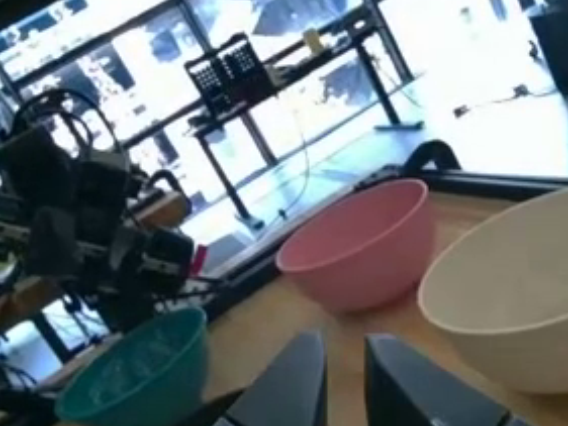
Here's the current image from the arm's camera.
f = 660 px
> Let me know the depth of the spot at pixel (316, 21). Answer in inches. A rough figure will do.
195 in.
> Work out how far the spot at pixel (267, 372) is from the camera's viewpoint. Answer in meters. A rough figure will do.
0.09 m.
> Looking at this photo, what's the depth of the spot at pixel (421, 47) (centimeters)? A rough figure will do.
504 cm.
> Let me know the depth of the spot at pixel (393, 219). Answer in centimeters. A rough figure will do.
64 cm.
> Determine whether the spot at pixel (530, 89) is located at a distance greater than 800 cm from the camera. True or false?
False.
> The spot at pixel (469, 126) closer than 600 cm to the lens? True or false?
True.
